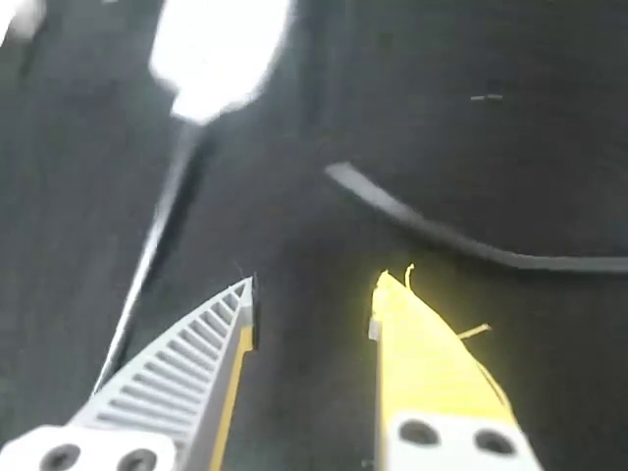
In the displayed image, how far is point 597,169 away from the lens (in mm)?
149

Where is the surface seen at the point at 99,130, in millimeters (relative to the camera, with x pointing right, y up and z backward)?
(-65, 31, -142)

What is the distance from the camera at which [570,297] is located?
0.15m

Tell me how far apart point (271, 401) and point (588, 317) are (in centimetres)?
11.2

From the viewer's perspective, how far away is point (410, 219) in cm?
14.8

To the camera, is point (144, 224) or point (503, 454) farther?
point (144, 224)

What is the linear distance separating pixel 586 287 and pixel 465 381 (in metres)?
0.09

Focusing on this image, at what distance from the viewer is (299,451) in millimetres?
153

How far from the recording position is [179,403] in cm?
8.3

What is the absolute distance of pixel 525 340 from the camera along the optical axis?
0.501 feet

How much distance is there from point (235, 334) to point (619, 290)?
13.3 centimetres

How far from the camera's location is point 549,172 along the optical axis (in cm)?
14.9

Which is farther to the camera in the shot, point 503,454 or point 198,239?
point 198,239

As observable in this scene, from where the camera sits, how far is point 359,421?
15.3 cm

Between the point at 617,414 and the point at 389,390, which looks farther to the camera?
the point at 617,414

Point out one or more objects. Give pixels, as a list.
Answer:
- dark cord (443, 235)

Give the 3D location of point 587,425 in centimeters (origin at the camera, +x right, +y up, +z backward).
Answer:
(9.9, -6.8, -15.5)

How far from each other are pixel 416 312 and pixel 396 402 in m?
0.03
